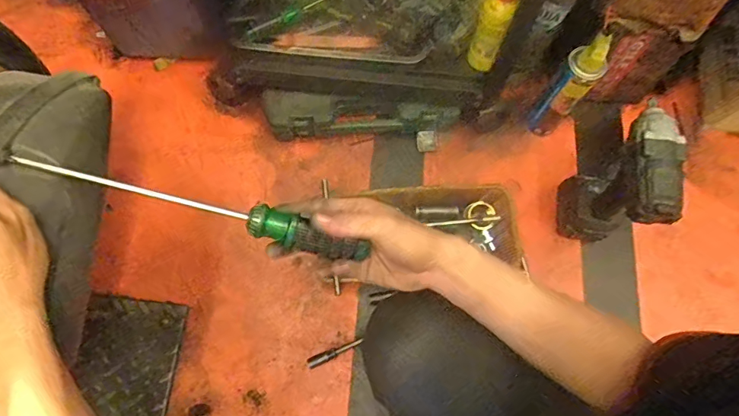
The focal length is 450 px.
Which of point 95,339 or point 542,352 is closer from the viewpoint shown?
point 542,352

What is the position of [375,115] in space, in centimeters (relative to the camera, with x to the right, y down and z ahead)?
(1.2, -17.9, 87.5)

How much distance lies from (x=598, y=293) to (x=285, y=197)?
611 mm

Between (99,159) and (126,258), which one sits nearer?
(99,159)

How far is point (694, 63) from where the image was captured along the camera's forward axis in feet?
2.679

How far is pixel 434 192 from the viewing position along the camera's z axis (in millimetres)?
780

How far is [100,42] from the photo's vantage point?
92.1 cm

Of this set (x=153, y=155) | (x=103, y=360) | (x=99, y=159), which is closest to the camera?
(x=99, y=159)

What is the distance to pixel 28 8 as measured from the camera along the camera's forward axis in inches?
37.48

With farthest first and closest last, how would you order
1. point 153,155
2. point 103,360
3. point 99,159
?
point 153,155 → point 103,360 → point 99,159

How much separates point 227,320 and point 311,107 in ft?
1.339

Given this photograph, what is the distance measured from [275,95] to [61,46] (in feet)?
1.528

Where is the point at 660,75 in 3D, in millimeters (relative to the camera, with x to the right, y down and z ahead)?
(542, -247, 843)

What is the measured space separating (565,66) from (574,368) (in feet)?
1.719

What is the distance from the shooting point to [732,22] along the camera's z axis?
0.802 m

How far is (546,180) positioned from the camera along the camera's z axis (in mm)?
899

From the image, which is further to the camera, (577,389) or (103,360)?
(103,360)

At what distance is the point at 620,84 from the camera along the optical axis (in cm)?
88.6

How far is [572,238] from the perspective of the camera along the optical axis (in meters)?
0.808

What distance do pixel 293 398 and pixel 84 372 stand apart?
13.21 inches

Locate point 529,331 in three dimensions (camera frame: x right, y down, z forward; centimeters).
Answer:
(14.5, 11.2, 40.8)

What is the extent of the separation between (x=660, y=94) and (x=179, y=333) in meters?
1.009

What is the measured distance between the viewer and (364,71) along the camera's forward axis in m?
0.785
